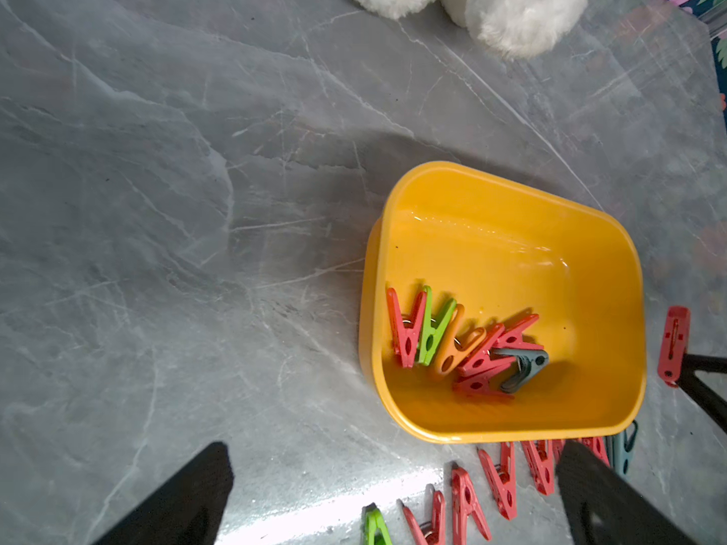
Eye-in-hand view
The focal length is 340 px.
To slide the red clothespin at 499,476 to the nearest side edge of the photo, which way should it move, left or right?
right
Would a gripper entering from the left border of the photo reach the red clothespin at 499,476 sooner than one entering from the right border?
no
